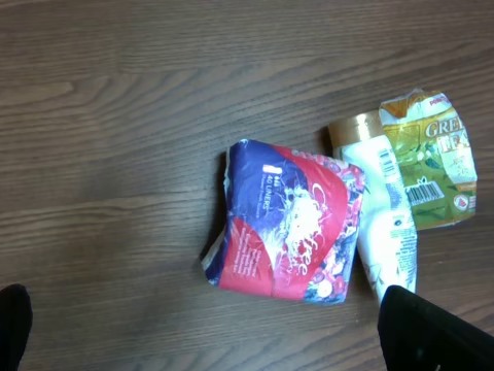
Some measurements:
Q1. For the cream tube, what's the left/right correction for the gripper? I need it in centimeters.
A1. 15.4 centimeters to the right

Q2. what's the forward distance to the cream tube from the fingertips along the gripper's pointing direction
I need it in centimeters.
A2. 23.3 centimeters

